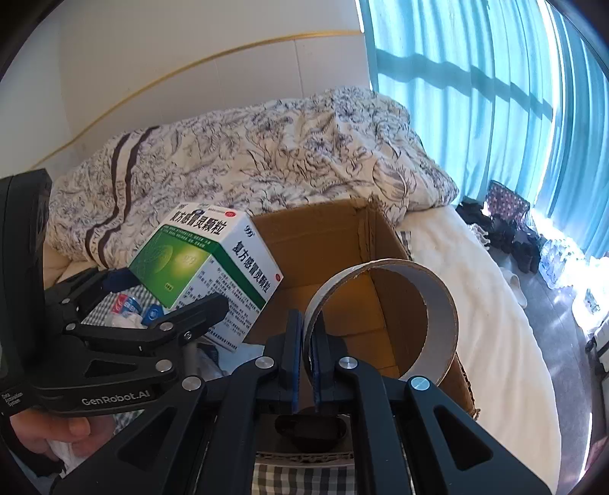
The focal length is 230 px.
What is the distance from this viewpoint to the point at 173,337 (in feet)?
0.310

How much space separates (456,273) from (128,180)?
1.022 meters

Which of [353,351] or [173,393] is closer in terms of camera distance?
[173,393]

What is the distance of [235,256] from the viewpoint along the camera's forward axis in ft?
0.471

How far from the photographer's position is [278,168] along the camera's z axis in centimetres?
55.2

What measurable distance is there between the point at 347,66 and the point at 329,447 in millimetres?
1285

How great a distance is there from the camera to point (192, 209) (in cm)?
16.2

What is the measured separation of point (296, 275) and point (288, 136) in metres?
0.375

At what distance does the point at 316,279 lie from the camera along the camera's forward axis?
0.379 meters

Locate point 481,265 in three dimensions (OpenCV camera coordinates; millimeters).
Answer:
(333, 19, 349)

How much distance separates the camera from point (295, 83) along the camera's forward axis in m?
0.901

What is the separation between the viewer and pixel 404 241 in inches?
16.62

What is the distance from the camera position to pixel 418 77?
0.865 metres

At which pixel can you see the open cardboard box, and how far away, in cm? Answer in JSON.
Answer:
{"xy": [335, 244], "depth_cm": 33.5}

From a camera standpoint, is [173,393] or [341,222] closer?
[173,393]

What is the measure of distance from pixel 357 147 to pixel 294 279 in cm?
30.8

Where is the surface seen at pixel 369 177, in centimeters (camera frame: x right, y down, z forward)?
(12.4, -14.9, 41.7)

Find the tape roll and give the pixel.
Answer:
[385, 316]

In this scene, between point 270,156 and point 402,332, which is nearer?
point 402,332
